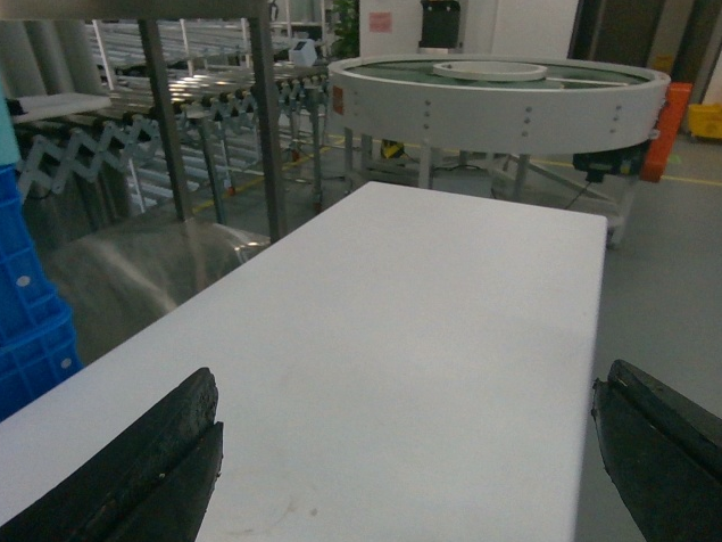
I'm wondering how far point (x=49, y=136) is from the tabletop at (x=430, y=328). Reply in plain English.
The real-world distance between the tabletop at (x=430, y=328) and point (x=49, y=136) is approximately 133.9 centimeters.

How far is point (x=587, y=257) from me, looking through this camera? Reply in plain English.
The range from the camera to point (x=587, y=257) is 72.9 centimeters.

What distance is the tabletop at (x=430, y=328) from the camera at? Reply in plain English.
The image puts the tabletop at (x=430, y=328) at a depth of 56.6 centimeters.

Point (x=49, y=136) — depth? Reply in plain English.
Seen from the camera, point (x=49, y=136) lies at a depth of 134.9 centimeters.

Which is the more faraway one, point (x=96, y=486) or point (x=583, y=218)? Reply in plain English.
When point (x=96, y=486) and point (x=583, y=218) are compared by camera distance, the farther is point (x=583, y=218).

Quick one: point (x=388, y=506) nearer the lens than point (x=57, y=420)? Yes or no?
yes

Tell me if point (x=182, y=352) is nearer to the camera than 20 centimeters. Yes or no?
no

Work out how far point (x=96, y=486) is from point (x=587, y=257). Reply in plain English.
The segment joining point (x=96, y=486) and point (x=587, y=257) has a length of 77.5 centimeters.

